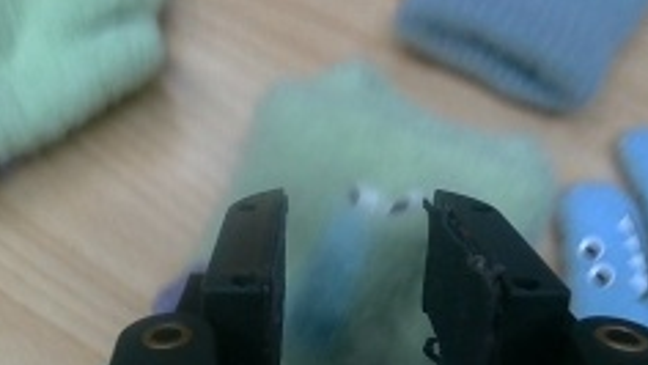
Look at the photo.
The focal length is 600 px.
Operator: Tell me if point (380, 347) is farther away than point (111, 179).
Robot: no
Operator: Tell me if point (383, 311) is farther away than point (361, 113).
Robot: no
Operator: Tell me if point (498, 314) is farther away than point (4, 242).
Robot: no
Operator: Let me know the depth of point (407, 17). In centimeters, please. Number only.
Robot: 16.7
